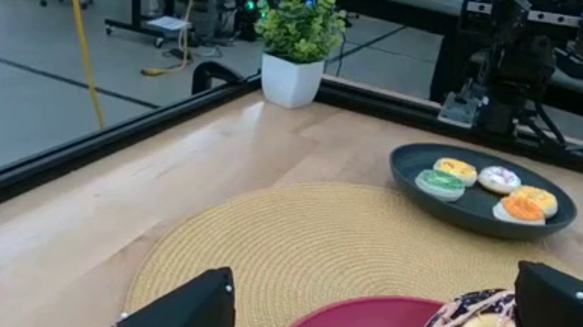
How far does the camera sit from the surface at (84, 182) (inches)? 18 in
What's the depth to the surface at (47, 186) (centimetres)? 44 cm
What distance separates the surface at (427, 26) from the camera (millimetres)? 1105 mm
